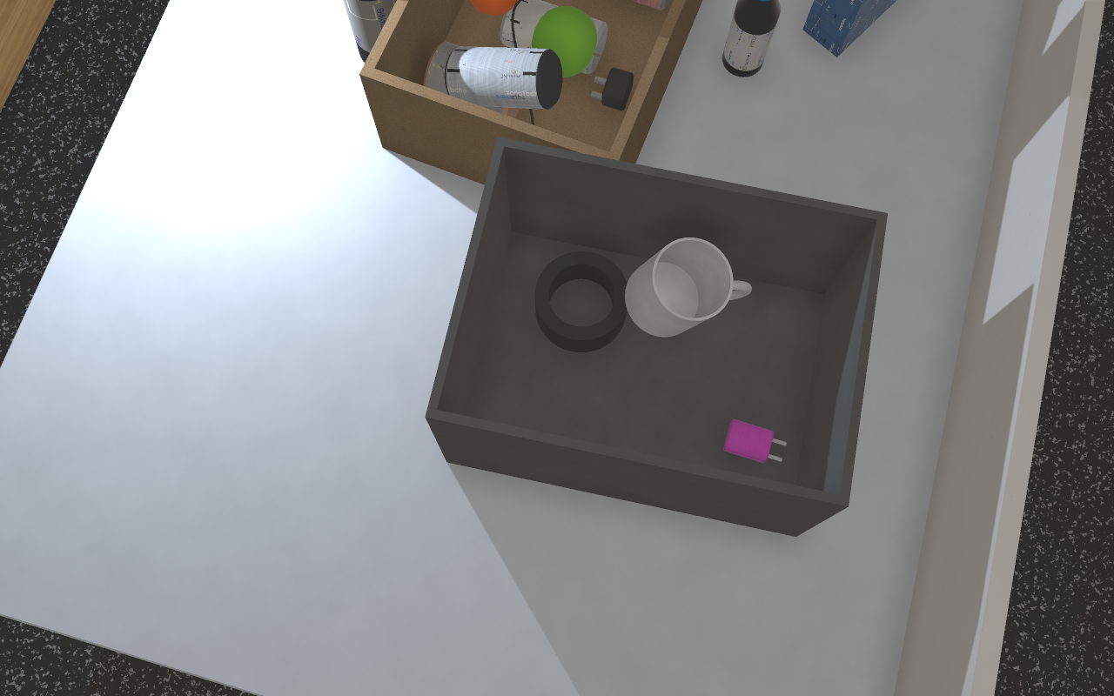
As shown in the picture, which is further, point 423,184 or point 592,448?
point 423,184

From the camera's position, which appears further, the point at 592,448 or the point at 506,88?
the point at 506,88

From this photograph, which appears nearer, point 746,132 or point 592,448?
point 592,448

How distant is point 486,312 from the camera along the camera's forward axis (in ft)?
4.01

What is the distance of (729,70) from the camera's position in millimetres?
1361

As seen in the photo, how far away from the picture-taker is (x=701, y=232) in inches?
46.54

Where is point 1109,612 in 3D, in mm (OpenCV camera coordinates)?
(1049, 503, 2032)

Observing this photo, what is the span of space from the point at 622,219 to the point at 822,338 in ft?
0.88

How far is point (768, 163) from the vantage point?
1.33 m

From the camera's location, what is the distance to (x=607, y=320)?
121.1 cm

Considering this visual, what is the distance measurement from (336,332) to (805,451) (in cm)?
55.6

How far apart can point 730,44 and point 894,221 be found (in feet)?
0.97

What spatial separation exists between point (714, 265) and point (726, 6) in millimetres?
425

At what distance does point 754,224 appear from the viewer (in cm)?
113.3

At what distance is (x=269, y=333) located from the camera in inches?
49.50

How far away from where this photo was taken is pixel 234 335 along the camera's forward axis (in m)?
1.26

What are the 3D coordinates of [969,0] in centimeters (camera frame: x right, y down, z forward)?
(54.0, -45.4, 139.7)
